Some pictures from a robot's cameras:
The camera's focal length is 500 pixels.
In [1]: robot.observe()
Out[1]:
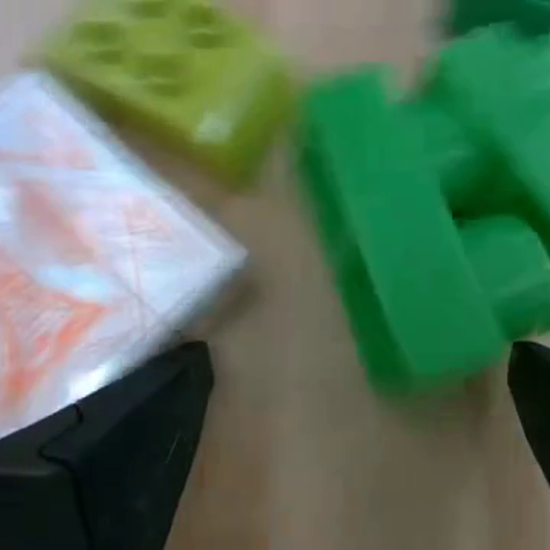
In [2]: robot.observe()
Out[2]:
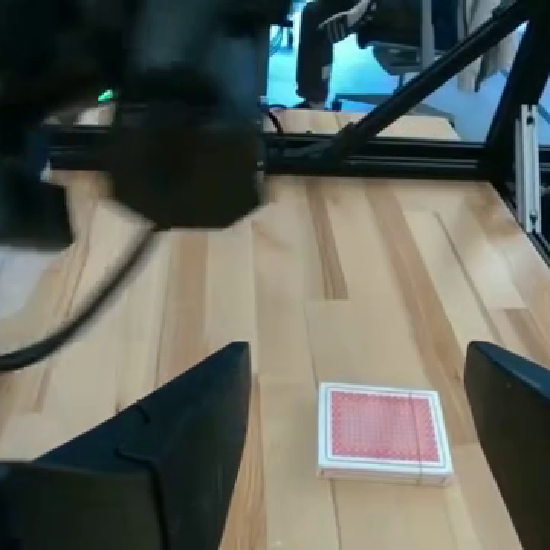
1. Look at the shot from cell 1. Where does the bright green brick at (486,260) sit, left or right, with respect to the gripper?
The bright green brick at (486,260)? right.
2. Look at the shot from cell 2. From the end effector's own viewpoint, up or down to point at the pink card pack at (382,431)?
Head down to aim at the pink card pack at (382,431).
